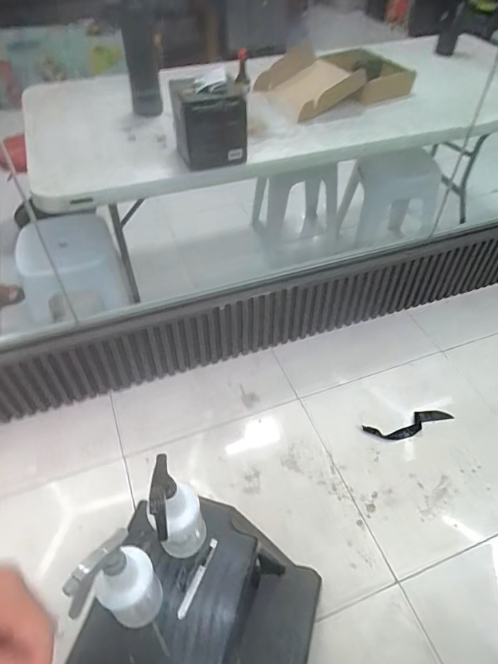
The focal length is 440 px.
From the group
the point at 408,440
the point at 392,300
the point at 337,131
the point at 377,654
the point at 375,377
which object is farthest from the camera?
the point at 392,300

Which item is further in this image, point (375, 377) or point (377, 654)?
point (375, 377)

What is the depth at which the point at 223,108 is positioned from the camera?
1050mm

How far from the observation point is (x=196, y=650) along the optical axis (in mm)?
719

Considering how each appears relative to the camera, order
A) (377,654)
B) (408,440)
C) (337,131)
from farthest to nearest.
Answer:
(408,440) > (337,131) > (377,654)

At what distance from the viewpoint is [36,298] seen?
4.476 ft

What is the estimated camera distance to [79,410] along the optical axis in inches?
58.17

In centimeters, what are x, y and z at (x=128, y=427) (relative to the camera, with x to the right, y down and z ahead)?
(-39.4, 31.3, 142.6)

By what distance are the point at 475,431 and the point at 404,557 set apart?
49.5 cm

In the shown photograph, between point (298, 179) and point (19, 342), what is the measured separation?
1.26 m

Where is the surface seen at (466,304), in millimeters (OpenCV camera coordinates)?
(904, -114, 1815)

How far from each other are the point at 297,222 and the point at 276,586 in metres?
1.58

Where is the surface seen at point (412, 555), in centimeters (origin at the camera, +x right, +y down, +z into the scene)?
(44.0, 60.4, 118.0)

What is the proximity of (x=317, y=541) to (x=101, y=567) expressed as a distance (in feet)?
2.63

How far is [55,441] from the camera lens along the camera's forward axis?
1.43 metres

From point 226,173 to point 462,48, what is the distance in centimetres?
124.4

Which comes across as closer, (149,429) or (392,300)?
(149,429)

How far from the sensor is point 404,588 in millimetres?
1131

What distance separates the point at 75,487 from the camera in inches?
52.78

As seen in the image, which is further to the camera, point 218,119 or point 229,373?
point 229,373

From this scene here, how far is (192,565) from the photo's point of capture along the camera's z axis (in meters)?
0.80

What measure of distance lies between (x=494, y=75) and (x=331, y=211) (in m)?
0.88

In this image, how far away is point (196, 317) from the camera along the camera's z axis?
1391 millimetres
